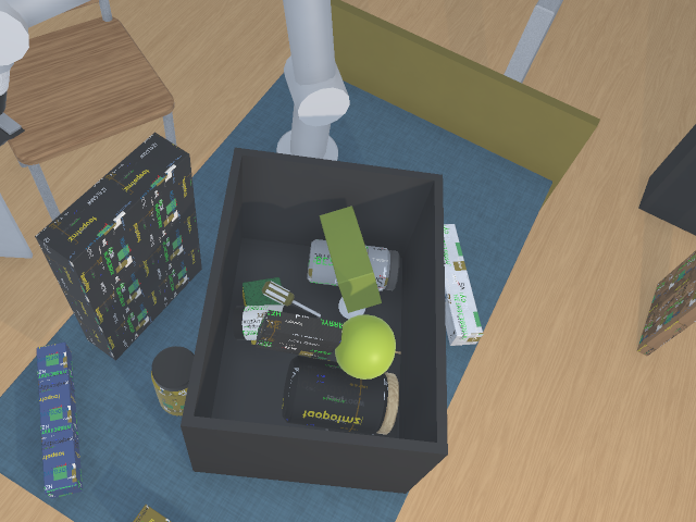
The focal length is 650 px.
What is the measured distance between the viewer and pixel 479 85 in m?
1.17

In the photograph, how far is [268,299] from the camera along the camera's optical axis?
100.5cm

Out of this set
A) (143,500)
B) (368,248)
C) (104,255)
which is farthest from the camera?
(368,248)

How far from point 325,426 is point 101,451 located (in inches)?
12.73

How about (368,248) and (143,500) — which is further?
(368,248)

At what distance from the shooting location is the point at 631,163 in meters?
2.54

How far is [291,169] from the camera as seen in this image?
0.93 m

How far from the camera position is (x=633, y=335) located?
215.4 centimetres

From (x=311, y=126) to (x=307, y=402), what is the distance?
1.571ft

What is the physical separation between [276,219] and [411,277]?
23.4 centimetres

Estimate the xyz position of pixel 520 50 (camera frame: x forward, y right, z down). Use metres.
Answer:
(1.997, 0.521, -0.637)

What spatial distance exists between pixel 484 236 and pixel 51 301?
1371 millimetres

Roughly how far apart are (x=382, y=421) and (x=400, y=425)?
13.8cm

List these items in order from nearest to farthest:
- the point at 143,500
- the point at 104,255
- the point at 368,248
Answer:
1. the point at 104,255
2. the point at 143,500
3. the point at 368,248

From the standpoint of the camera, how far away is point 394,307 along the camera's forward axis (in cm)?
107.2

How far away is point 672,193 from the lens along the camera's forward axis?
230.7 cm

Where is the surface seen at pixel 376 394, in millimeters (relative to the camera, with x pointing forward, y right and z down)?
(828, 36, 168)

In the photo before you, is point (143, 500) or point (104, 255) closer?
point (104, 255)

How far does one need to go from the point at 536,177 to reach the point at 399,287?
0.38 metres

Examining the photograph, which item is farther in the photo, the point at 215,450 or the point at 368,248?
the point at 368,248

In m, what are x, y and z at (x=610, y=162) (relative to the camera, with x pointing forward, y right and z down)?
(2.532, 1.002, -0.376)

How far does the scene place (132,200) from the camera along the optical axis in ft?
2.51

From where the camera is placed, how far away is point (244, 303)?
103.7 cm
